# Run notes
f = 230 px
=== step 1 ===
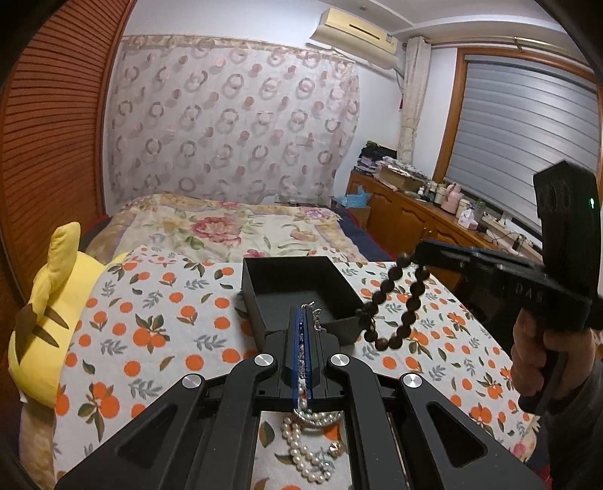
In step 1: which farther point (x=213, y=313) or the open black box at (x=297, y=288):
the open black box at (x=297, y=288)
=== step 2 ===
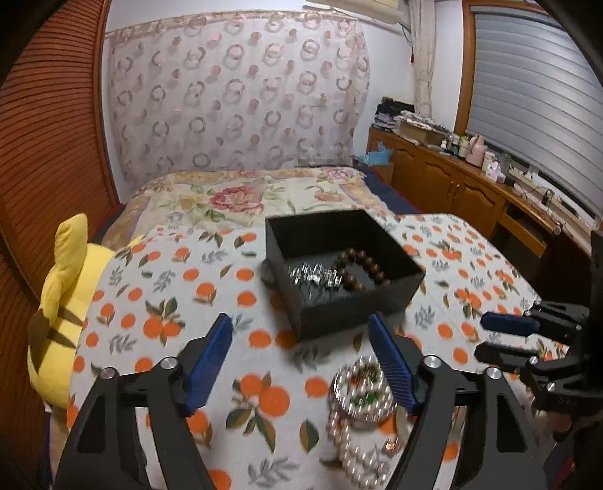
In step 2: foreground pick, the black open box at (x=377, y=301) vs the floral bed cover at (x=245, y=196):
the black open box
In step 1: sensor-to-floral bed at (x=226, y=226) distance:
44 in
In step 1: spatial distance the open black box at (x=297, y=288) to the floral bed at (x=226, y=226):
35 in
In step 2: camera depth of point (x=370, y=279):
10 in
